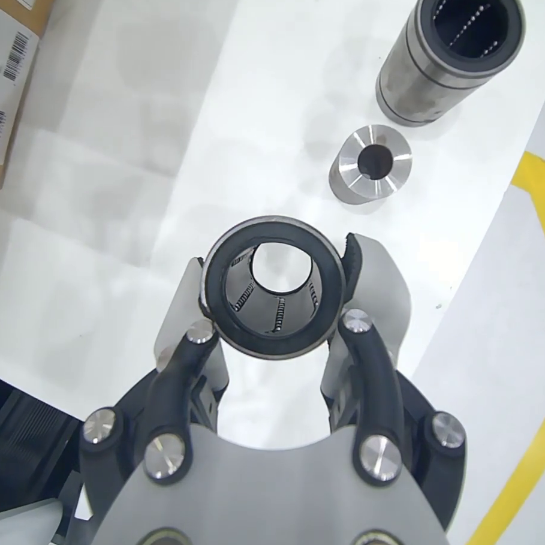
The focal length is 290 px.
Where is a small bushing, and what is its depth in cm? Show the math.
Pixel: (371, 163)
Edge pixels: (339, 150), (404, 183)
Size in the image = √((404 - 339)² + (183 - 150)²) = 73 px
True size ≈ 3.8 cm
Depth = focal length · true size / size in the image = 290 · 3.8 / 73 = 15.1 cm
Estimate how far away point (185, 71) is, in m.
0.20
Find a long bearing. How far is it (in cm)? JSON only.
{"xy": [440, 56], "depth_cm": 11.7}
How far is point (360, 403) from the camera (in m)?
0.07
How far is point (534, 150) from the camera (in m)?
0.72
